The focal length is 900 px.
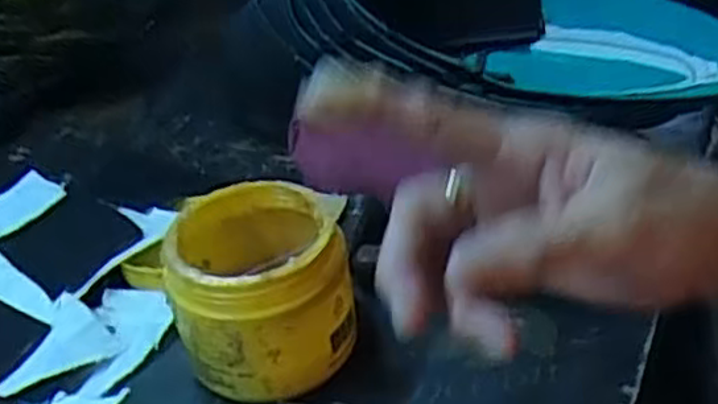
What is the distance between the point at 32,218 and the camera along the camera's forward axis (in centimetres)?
63.0

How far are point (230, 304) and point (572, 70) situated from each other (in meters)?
0.360

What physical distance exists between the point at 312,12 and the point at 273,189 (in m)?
0.201

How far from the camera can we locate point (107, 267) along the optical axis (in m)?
0.540

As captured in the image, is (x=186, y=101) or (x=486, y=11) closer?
(x=486, y=11)

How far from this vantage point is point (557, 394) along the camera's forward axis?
0.459 m

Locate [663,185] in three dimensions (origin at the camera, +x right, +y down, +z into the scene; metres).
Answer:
(0.103, -0.005, 0.306)

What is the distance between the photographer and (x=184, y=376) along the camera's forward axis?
19.40 inches

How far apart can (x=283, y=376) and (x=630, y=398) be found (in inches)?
6.97

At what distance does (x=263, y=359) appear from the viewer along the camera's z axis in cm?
44.6

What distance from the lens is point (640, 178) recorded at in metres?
0.305

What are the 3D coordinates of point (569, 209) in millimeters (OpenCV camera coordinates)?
(70, 3, 300)

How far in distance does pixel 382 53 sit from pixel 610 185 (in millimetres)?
322

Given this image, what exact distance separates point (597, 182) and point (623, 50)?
380mm

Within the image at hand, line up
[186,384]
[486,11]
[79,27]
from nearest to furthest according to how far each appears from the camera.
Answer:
[186,384] < [486,11] < [79,27]

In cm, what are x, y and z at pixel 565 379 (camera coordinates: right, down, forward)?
(10.8, 9.3, 46.6)

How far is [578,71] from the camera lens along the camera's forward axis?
2.182 feet

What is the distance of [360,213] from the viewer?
56.8cm

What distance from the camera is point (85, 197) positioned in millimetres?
637

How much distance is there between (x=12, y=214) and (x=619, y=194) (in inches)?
18.99

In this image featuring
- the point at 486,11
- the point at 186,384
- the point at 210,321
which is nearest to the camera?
the point at 210,321

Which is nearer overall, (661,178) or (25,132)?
(661,178)

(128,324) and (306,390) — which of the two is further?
(128,324)
